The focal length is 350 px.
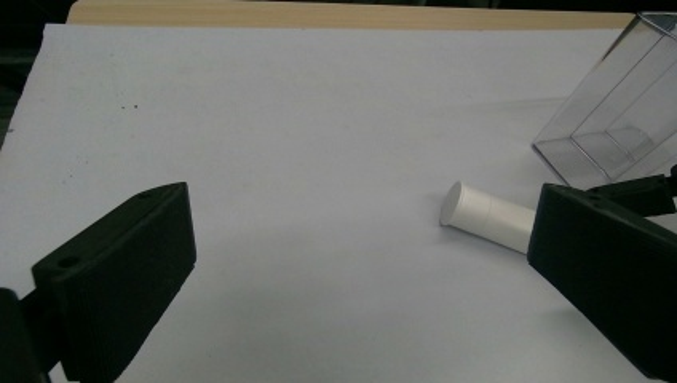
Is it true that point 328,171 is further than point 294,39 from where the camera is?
No

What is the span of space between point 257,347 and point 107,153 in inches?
5.60

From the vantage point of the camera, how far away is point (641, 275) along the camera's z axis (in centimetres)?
6.6

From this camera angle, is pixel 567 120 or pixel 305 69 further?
pixel 305 69

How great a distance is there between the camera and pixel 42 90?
8.72 inches

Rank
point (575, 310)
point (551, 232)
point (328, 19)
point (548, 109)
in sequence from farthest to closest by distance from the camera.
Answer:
point (328, 19)
point (548, 109)
point (575, 310)
point (551, 232)

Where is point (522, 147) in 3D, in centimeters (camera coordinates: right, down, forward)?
(14.2, -3.4, 26.5)

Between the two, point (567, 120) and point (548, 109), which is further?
point (548, 109)

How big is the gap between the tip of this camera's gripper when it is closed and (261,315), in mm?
80

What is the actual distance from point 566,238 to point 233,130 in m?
0.20

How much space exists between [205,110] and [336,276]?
5.70 inches

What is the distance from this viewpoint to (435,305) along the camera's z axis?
0.17 metres

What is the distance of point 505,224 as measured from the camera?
0.19 meters

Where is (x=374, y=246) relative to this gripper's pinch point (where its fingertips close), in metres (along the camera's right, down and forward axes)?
(0.010, 0.022, 0.076)

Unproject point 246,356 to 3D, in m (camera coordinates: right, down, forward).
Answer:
(-0.039, 0.070, 0.146)

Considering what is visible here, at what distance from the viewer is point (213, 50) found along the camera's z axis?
0.28 m

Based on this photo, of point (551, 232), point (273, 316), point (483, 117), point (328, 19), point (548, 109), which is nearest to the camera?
point (551, 232)

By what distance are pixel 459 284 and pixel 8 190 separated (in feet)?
0.78

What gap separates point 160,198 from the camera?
8.1cm

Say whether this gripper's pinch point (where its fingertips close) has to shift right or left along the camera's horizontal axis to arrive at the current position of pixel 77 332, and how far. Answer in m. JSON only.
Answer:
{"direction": "left", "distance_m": 0.052}

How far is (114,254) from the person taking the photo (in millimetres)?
62

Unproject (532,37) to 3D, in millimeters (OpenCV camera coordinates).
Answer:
(222, -177, 394)

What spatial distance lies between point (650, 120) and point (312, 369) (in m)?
0.22

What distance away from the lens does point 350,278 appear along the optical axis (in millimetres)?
176

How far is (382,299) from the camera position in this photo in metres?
0.17

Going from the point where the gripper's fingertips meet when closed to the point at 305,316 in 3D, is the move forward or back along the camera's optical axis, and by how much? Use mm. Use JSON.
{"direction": "forward", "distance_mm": 47}

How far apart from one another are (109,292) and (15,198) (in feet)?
0.55
